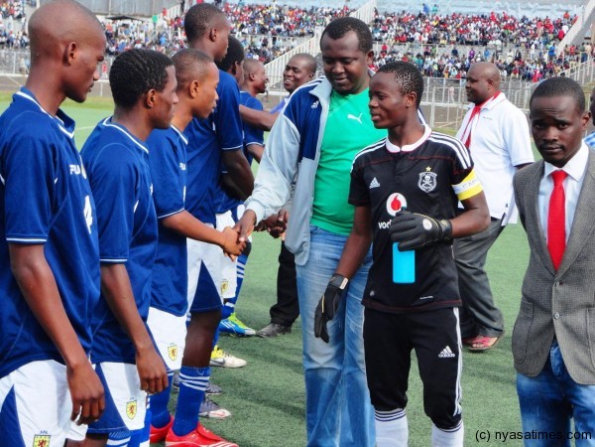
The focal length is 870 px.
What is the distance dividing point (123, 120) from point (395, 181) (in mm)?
1280

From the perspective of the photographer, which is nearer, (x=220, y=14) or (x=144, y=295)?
(x=144, y=295)

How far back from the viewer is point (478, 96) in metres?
7.80

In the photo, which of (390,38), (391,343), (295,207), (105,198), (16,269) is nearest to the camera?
(16,269)

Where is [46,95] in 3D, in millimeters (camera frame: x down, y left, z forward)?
(-415, 818, 2832)

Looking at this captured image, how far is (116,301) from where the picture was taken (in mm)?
3336

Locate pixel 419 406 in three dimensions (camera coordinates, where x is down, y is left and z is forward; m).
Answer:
(1.22, -0.82, 5.80)

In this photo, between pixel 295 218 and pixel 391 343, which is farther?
pixel 295 218

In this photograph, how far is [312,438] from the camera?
472cm

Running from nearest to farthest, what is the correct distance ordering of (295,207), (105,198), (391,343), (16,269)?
(16,269) → (105,198) → (391,343) → (295,207)

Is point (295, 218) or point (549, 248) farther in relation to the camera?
point (295, 218)

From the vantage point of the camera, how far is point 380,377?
4.13 m

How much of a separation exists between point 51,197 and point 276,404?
335 centimetres

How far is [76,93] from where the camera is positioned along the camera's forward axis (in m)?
2.93

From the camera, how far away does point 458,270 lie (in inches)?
295

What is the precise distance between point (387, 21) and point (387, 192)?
5145cm

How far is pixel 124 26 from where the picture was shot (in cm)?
5472

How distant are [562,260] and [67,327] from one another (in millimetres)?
1952

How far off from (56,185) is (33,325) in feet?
1.48

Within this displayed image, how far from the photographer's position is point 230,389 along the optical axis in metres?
6.06

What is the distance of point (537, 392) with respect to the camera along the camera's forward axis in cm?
360

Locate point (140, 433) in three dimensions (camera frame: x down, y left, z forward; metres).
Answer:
(0.92, 0.69, 3.82)

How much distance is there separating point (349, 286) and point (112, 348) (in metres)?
1.51
